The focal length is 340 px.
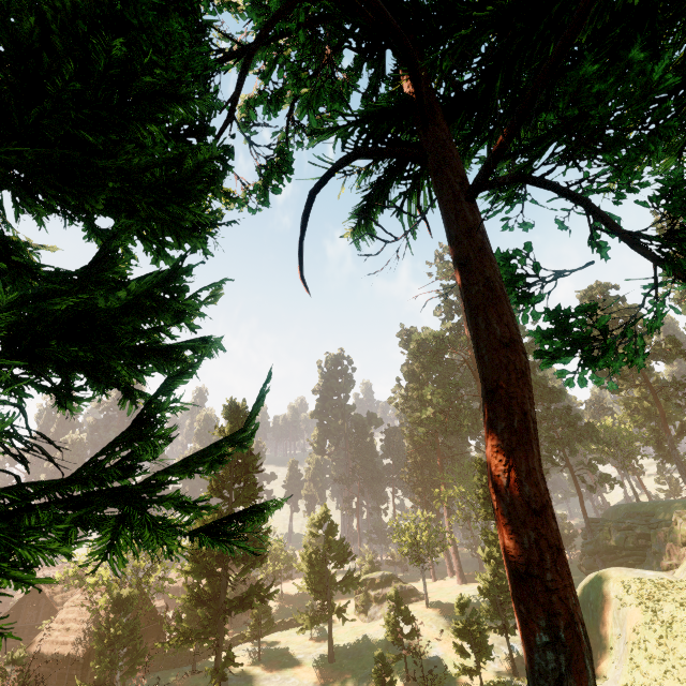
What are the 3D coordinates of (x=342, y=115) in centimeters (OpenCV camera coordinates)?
(-1, -381, 573)

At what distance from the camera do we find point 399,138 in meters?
6.32

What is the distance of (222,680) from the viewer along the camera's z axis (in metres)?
22.9

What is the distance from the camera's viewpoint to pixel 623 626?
25266 mm

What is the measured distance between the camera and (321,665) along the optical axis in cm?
3356

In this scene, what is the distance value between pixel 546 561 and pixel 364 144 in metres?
6.74

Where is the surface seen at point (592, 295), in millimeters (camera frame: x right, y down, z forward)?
(37304, -7140, 51344)

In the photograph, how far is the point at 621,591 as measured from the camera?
2689cm

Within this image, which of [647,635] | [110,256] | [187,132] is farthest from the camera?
[647,635]

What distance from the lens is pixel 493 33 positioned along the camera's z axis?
5023mm

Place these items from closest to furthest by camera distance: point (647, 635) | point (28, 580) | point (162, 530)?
1. point (28, 580)
2. point (162, 530)
3. point (647, 635)

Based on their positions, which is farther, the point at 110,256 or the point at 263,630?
the point at 263,630

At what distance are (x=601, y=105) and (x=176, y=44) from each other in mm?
5476

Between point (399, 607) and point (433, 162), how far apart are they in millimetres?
35936

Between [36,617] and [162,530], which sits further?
[36,617]

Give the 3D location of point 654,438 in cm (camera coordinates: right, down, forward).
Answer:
(4792, 1476, 5278)

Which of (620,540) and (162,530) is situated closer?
(162,530)

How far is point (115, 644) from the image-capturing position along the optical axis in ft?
82.3

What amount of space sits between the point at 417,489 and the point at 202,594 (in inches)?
1659

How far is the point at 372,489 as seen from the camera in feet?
258

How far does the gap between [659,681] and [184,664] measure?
40.0 meters

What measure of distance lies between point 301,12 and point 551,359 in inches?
282

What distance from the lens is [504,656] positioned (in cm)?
3006
